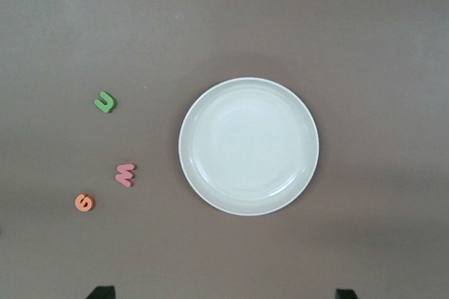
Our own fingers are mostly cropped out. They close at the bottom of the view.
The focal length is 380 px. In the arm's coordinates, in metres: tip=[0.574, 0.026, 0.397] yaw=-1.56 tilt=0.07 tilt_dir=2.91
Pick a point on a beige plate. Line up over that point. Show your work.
Beige plate: pixel (248, 147)
Spot straight below the gripper: (247, 152)
Offset right in the image ≈ 0.001 m
Offset up in the image ≈ 0.008 m
Image right, in the arm's axes = (cos(yaw), sin(yaw)) = (cos(-1.56), sin(-1.56)) = (0.011, -1.000)
Image up, in the arm's axes = (-sin(yaw), cos(yaw)) = (1.000, 0.011)
Move = offset right · image right + offset up · image up = 0.001 · (0.011, -1.000) + 0.008 · (1.000, 0.011) = (0.008, -0.001) m
Target = tip + move = (0.574, 0.026) + (0.008, -0.001) = (0.582, 0.025) m
Length of the move = √(0.008² + (-0.001)²) = 0.008 m
Already lined up (within 0.02 m)? 0.008 < 0.02, so yes
